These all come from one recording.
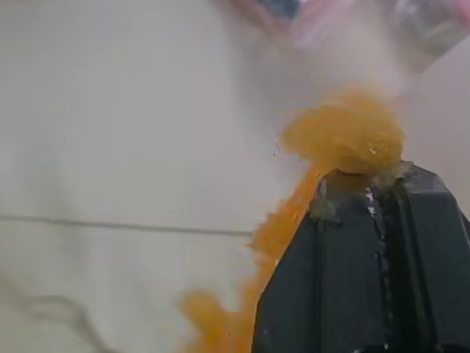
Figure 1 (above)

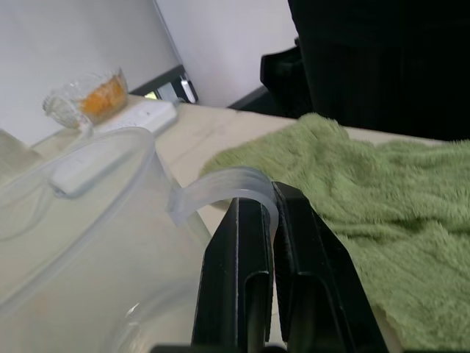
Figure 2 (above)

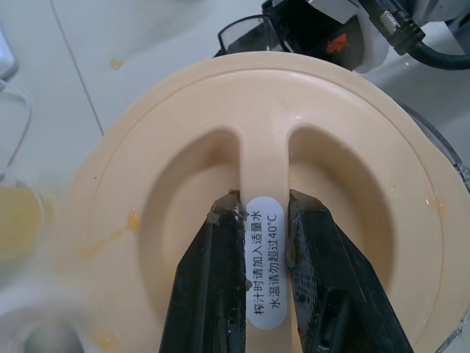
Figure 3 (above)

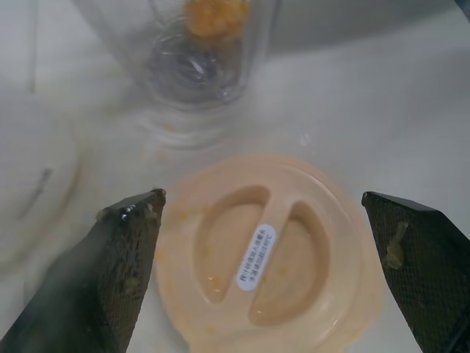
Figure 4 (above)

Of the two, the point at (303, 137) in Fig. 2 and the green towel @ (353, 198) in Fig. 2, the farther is the point at (303, 137) in Fig. 2.
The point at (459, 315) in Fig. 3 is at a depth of 8.9cm.
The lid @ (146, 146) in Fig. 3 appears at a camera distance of 10.2cm.
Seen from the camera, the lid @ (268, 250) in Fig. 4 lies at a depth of 15.6cm.
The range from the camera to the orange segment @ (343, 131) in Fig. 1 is 8.8cm.
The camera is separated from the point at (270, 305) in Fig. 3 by 8.9cm.
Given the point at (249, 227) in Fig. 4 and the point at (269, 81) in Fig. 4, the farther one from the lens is the point at (269, 81) in Fig. 4.
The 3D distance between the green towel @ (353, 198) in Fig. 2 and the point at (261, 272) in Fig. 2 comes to 12.0cm.
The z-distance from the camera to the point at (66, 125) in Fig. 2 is 51.6cm.
